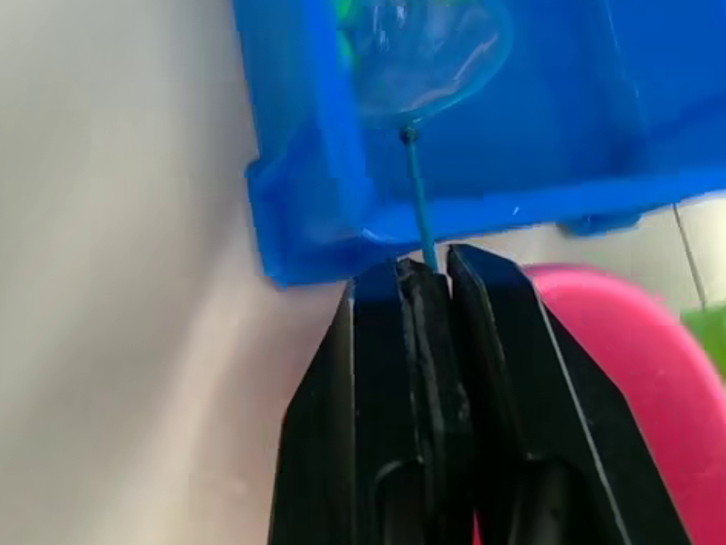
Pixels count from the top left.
Comparing how far the surface at (619, 393) and the surface at (613, 320) are from the camera, the farther is the surface at (613, 320).
With the surface at (627, 295) set to zero depth, the surface at (611, 45) sits at 4.4 inches.
Of the surface at (453, 450) and the surface at (688, 243), the more remote from the camera is the surface at (688, 243).
The vector from the surface at (611, 45) to the surface at (453, 450) has a length of 11.6 inches.
The estimated depth of the surface at (455, 445) from the camera is 2.4 inches.
